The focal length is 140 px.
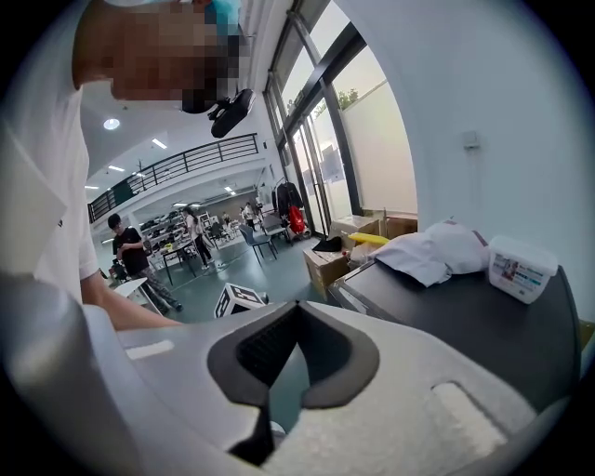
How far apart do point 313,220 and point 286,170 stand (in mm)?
1632

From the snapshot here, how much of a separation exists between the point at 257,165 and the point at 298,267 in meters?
3.78

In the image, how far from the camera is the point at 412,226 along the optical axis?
1.13m

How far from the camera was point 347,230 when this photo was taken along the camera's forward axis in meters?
1.35

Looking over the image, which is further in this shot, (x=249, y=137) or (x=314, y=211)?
(x=249, y=137)

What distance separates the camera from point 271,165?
3.65m

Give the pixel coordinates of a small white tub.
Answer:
(520,268)

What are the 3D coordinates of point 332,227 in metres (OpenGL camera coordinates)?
(0.402, 0.084, -1.610)

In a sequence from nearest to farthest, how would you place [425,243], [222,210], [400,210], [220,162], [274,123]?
[425,243] < [400,210] < [274,123] < [220,162] < [222,210]

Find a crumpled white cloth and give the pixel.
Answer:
(438, 251)

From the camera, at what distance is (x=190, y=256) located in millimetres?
4062

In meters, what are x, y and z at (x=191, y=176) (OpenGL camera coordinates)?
(-3.321, 1.833, -3.638)

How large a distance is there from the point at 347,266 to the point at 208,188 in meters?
5.32

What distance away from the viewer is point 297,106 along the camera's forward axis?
1.86 m

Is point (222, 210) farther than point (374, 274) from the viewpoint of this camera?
Yes

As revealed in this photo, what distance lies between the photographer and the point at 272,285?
73.63 inches

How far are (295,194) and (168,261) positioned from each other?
5324 mm

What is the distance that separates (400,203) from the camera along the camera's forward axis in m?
1.17

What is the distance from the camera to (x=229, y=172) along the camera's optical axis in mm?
4078
